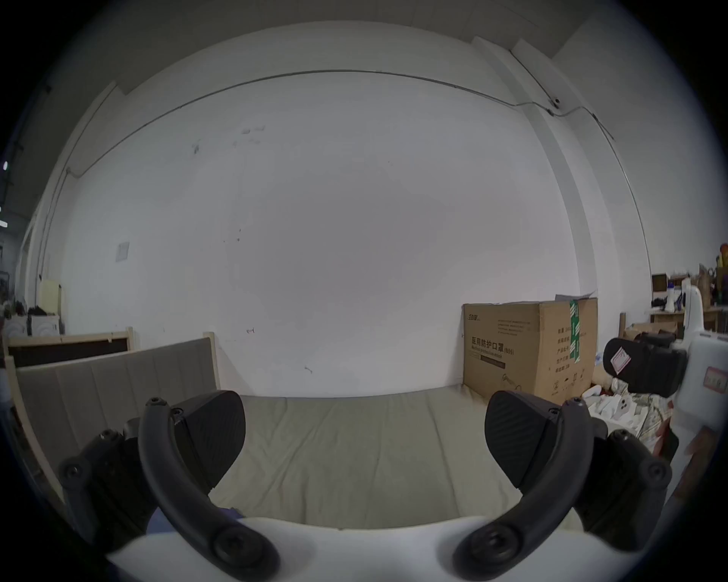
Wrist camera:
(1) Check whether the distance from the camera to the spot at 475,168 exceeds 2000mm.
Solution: No.
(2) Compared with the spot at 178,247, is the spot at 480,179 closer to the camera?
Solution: No.
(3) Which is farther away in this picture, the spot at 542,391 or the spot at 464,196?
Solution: The spot at 464,196 is farther.
